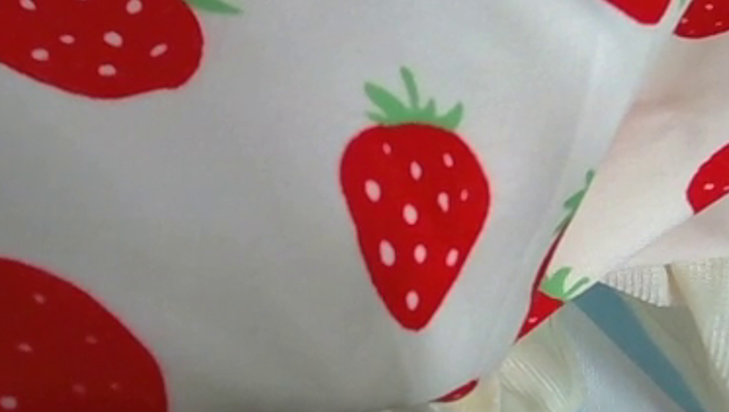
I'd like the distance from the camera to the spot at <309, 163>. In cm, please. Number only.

9.8

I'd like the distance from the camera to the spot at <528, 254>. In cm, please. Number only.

11.4

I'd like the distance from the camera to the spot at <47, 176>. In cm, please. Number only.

8.9

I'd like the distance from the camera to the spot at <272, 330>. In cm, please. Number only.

9.2

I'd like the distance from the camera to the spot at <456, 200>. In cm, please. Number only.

10.5

